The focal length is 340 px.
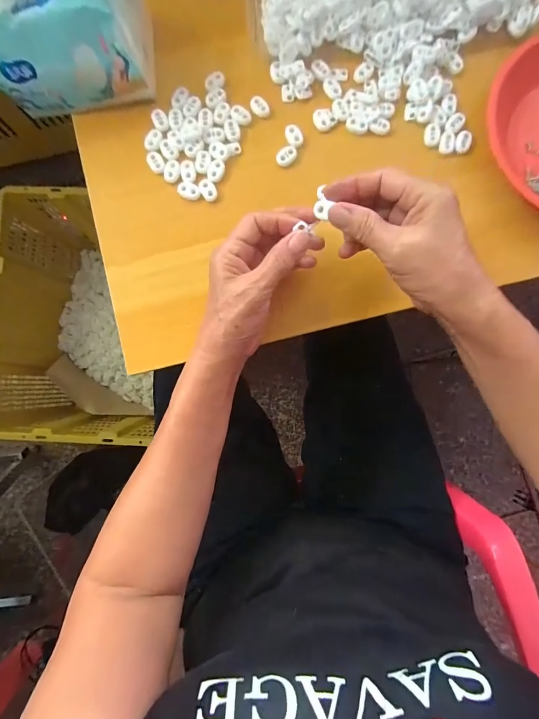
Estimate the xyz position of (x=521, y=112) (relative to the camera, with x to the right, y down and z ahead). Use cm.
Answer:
(25.6, -25.1, 34.3)

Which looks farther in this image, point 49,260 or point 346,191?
point 49,260

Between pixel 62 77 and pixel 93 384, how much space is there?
21.95 inches

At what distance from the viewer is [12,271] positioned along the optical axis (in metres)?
0.658

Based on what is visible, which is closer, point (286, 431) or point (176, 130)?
point (176, 130)

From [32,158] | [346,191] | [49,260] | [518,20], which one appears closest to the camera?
[346,191]

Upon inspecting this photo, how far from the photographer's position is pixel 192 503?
0.297m

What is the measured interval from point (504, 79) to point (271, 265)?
1.001 feet

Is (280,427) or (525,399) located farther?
(280,427)

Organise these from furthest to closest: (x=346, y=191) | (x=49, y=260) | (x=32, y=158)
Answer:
(x=32, y=158), (x=49, y=260), (x=346, y=191)

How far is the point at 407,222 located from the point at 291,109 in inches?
7.80

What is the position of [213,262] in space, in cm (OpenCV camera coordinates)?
(-4.6, -8.0, 27.8)

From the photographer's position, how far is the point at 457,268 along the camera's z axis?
233mm

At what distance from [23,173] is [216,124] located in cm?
81.6

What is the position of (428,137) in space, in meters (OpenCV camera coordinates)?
(0.161, -0.224, 0.341)

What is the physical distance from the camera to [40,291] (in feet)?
2.399

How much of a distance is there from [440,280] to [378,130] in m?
0.208

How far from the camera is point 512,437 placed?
292mm

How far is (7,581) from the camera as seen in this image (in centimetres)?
81.2

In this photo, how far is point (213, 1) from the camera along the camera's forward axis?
0.353 meters

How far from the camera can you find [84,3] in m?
0.271

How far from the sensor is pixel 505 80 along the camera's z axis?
32.7 centimetres

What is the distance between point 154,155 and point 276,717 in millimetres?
448
